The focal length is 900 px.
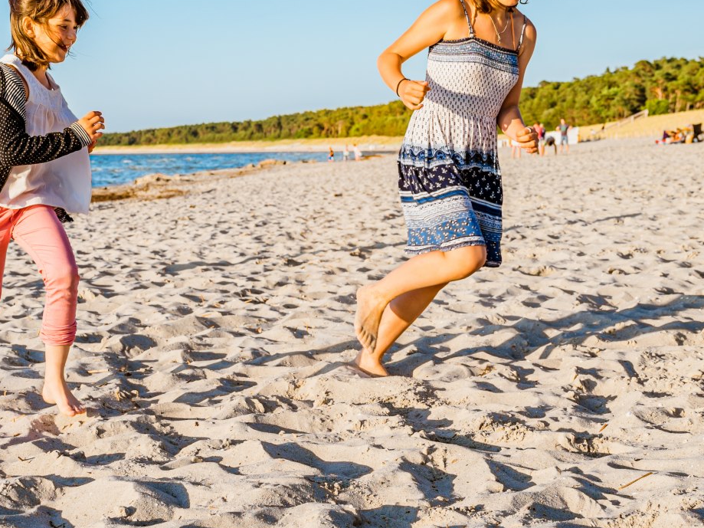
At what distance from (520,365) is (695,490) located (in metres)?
1.68

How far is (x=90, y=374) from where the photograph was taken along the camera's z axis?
452 centimetres

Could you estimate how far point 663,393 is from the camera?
4166 mm

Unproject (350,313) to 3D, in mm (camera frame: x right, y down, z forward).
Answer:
(-20, 320, 5912)

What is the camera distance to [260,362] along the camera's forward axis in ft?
15.6

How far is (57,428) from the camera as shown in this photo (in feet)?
12.1

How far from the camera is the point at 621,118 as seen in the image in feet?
277

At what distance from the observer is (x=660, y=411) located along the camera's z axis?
389cm

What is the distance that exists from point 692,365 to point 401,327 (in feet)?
4.53

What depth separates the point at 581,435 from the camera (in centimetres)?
362

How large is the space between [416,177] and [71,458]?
193cm

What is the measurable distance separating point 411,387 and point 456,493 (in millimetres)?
1161

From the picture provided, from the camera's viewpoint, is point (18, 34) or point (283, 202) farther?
point (283, 202)

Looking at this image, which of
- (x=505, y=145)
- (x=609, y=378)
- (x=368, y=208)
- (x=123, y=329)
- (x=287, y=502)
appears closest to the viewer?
(x=287, y=502)

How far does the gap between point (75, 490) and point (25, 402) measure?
1.16 meters

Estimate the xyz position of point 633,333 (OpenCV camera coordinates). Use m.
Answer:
(1.52, 0.38, 5.21)

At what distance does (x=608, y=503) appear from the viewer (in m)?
2.94

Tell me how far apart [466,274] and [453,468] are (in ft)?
3.30

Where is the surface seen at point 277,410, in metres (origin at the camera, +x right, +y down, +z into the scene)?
(-0.33, 0.64, 3.93)

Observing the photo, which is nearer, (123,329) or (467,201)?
(467,201)

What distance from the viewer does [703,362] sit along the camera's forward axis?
4.60 m

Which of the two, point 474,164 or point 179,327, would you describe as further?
point 179,327

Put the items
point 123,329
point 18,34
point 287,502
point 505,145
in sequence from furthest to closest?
point 505,145
point 123,329
point 18,34
point 287,502
